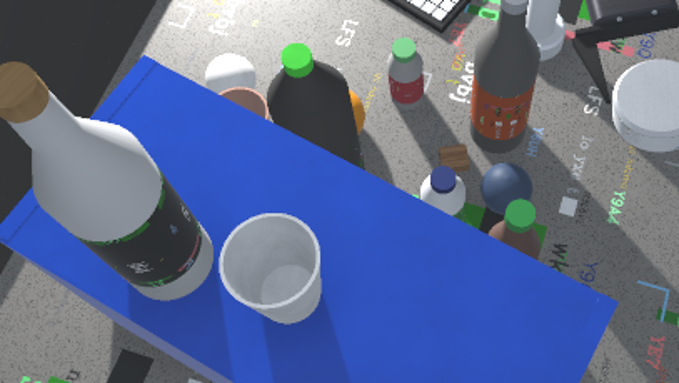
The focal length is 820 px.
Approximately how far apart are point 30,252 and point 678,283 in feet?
2.389

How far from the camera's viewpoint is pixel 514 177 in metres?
1.001

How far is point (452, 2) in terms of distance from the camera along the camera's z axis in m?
1.176

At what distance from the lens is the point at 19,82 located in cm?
48.4

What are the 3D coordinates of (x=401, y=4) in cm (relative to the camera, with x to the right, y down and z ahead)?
(9.0, -27.2, 118.6)

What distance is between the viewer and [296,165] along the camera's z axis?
0.781 meters

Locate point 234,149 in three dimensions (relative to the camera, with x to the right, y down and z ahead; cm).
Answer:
(-9.7, -4.1, 79.5)

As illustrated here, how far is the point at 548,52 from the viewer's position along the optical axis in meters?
1.116

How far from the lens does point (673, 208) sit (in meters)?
1.029

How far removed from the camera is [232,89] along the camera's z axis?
42.05 inches

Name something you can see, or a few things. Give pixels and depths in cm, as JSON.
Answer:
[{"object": "bottle", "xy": [504, 75], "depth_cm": 91.4}, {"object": "ball", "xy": [229, 74], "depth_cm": 110.7}]

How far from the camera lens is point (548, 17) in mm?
1065
